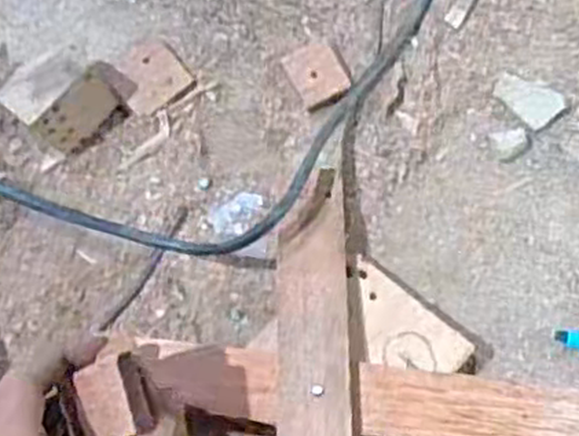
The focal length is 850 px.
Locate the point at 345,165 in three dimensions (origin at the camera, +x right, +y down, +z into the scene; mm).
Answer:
(32, -30, 490)

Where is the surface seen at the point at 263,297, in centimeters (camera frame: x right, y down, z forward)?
(-1.5, 4.4, 47.2)

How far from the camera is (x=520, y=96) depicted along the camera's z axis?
0.495 m

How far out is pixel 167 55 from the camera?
0.513 metres

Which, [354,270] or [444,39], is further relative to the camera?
[444,39]

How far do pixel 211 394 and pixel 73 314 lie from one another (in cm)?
9.4

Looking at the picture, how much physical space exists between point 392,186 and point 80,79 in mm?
188

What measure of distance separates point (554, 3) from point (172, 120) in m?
0.239

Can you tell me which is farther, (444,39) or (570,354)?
(444,39)

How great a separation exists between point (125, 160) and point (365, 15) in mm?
167

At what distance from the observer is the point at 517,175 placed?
1.600 feet

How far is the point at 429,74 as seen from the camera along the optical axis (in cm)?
50.3

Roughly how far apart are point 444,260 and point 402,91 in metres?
0.102

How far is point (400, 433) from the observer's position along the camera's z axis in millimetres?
428

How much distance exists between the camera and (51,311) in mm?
475

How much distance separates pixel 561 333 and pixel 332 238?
137 millimetres

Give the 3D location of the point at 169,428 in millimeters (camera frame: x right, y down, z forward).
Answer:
(-53, 94, 375)

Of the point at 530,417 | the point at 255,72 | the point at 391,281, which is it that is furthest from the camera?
the point at 255,72

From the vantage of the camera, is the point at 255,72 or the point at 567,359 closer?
the point at 567,359

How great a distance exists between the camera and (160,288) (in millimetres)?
477

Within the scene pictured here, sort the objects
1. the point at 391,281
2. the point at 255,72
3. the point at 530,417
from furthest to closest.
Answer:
the point at 255,72
the point at 391,281
the point at 530,417

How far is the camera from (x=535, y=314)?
47.0 cm

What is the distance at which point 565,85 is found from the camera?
49.7 cm
